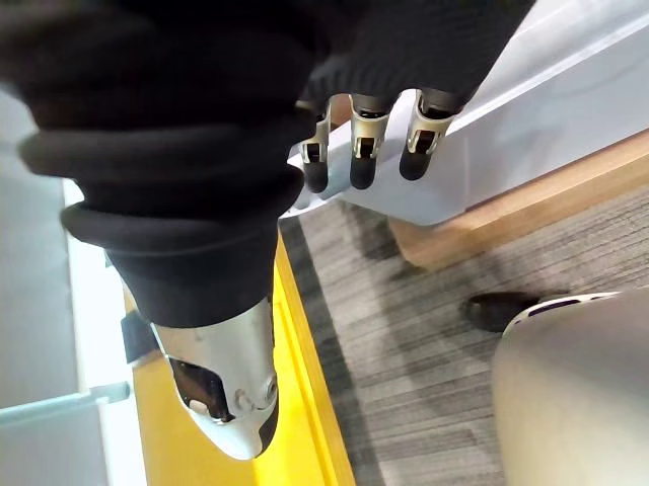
the spot at pixel (71,338) range from camera = 88 centimeters
depth to the spot at pixel (429,417) = 57 centimeters
deeper object, the spot at pixel (213,222) vs the spot at pixel (554,438) = The spot at pixel (554,438)
sensor-to-spot at pixel (250,257) distance = 6 centimeters
distance between the spot at pixel (471,53) and the spot at pixel (554,438) = 10 centimeters
farthest of the spot at pixel (471,53) and the spot at pixel (357,265) = The spot at pixel (357,265)
